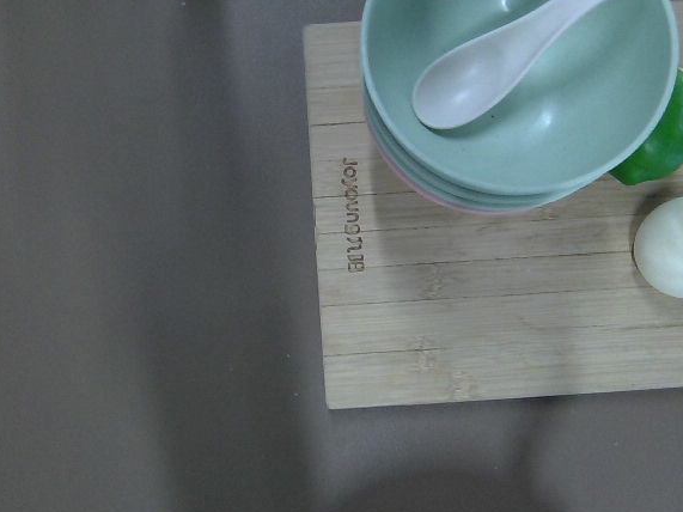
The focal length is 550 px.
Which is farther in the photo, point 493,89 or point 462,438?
point 462,438

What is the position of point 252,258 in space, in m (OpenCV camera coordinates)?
(-0.056, 0.002, 0.354)

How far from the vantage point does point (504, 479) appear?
0.347 metres

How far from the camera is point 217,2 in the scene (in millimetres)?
358

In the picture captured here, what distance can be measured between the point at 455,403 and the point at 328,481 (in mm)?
94

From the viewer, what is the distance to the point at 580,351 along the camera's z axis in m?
0.340

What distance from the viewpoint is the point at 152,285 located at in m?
0.357

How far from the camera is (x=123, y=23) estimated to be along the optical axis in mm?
360

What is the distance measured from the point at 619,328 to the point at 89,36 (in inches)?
15.13

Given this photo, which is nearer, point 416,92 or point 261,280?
point 416,92

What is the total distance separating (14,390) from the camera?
36.0cm

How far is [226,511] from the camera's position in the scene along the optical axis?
354 millimetres

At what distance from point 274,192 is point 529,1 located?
181 millimetres

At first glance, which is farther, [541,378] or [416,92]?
[541,378]

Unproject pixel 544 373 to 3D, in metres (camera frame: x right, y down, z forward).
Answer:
(0.127, 0.073, 0.341)

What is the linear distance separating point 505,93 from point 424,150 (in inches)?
1.96

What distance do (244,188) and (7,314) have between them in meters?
0.172

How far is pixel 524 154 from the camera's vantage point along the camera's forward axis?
0.904ft

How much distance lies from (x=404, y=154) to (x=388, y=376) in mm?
154

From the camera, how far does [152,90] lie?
0.359m

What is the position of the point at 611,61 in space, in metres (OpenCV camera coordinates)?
(0.132, -0.095, 0.265)
